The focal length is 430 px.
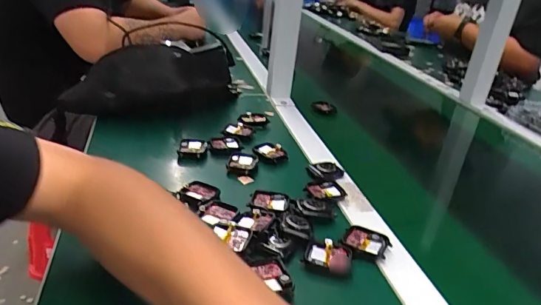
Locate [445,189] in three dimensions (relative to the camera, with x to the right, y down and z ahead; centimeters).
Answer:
(41.2, 8.6, 100.8)

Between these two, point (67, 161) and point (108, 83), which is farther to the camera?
point (108, 83)

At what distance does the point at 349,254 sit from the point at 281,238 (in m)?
0.068

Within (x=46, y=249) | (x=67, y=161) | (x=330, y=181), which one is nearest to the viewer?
(x=67, y=161)

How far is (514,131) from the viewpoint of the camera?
2.646 feet

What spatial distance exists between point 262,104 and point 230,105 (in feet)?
0.205

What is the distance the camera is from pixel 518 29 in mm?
1095

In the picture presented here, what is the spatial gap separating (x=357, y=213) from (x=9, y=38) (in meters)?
1.046

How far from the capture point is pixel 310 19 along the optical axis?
6.921 feet

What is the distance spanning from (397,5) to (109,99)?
1.584 metres

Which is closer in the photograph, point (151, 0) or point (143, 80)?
point (143, 80)

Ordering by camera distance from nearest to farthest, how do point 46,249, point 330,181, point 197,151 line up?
point 330,181 < point 197,151 < point 46,249

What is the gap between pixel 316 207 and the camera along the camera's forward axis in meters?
0.472

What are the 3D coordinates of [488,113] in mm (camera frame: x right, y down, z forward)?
(443, -79, 867)

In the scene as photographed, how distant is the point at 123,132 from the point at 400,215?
2.385 feet

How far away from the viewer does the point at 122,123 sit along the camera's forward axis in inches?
25.88

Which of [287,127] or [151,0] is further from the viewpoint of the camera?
[151,0]

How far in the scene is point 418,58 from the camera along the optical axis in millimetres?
1527

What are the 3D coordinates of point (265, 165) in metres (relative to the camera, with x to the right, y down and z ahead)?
(-0.007, 0.018, 0.584)

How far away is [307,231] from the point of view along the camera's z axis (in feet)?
1.400

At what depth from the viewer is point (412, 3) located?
196.3 centimetres

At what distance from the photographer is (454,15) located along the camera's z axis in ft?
4.847

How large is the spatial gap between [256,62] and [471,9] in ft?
2.294
